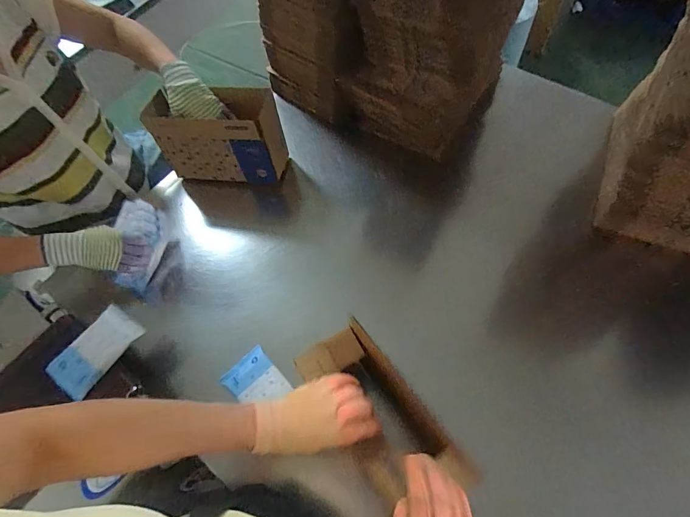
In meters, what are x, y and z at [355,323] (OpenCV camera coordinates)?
(0.013, 0.087, 0.520)

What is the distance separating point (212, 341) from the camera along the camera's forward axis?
0.754 metres

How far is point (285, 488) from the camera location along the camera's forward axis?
73.0 cm

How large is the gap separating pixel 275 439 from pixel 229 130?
56.1cm

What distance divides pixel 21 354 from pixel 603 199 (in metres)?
1.082

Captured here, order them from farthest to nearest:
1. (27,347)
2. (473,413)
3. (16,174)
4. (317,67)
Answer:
(473,413) → (317,67) → (16,174) → (27,347)

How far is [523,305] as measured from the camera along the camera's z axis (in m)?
0.918

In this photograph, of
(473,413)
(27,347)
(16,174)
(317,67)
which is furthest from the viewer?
(473,413)

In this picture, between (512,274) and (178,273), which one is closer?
(178,273)

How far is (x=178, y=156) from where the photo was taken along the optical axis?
2.724 feet

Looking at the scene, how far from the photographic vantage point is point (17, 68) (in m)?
0.687

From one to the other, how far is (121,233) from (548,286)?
0.904 metres

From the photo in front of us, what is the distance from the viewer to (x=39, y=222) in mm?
840

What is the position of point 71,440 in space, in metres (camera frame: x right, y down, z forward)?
(-0.234, 0.155, 0.334)

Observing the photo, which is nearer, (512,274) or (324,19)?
(324,19)

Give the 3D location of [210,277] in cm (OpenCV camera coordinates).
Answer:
(-27.0, 3.8, 78.2)

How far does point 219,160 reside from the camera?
32.58 inches

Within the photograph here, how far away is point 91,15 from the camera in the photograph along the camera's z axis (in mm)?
740

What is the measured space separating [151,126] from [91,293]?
0.379 metres

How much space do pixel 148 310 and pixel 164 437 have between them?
0.426 meters

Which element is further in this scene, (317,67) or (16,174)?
(317,67)

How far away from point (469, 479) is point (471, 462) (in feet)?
0.059

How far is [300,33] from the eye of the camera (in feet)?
2.742
